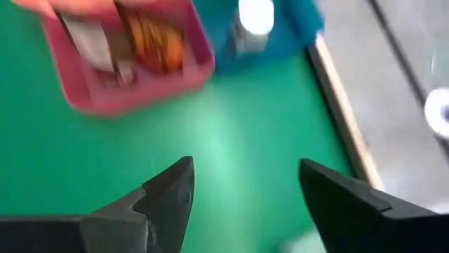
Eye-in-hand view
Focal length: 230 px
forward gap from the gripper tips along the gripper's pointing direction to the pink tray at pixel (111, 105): 18.3 cm
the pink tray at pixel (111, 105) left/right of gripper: Left
